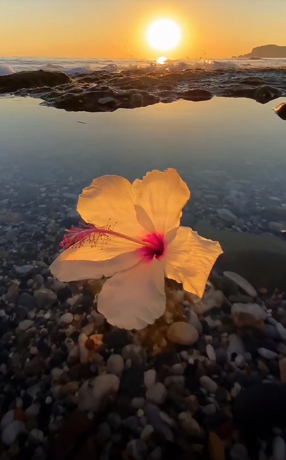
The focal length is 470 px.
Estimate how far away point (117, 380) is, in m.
0.295
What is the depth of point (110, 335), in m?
0.321
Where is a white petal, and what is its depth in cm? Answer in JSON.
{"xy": [95, 260], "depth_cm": 31.6}
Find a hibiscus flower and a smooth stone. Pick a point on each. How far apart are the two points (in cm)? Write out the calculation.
Hibiscus flower: at (135, 246), depth: about 32.5 cm
Smooth stone: at (97, 391), depth: about 29.0 cm
Difference in the image plane: about 9.1 cm
Depth difference = 32.5 - 29.0 = 3.5 cm
Distance = sqrt(difference in the image plane^2 + depth difference^2) = sqrt(9.1^2 + 3.5^2) = 9.7 cm
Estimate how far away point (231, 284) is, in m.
0.359
